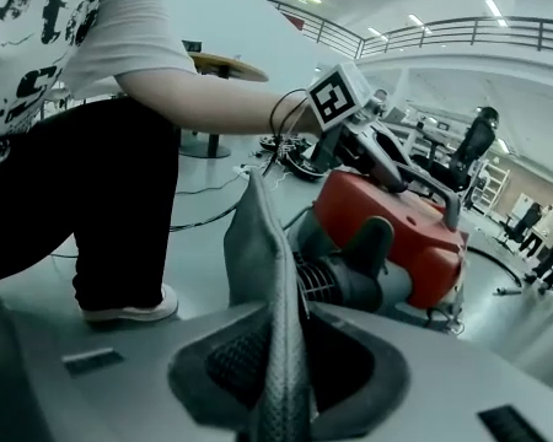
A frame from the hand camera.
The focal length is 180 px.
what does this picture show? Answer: it shows a gripper's view of someone reaching over a red and grey machine in a large, open indoor space.
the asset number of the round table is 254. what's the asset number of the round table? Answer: it's 254
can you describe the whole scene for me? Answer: a person in a white printed t-shirt and black trousers is reaching over a red and grey machine on the floor of a big, bright indoor space. grey gripper fingers stick into view at the front, and there are cables on the floor. a round table, a black office chair and some people can be seen further back.
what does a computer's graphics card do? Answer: it works out the images that get shown on the screen.
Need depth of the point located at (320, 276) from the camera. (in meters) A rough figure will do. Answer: 0.15 m
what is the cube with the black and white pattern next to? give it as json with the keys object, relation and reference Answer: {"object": "patterned cube", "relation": "next to", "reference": "person's hand"}
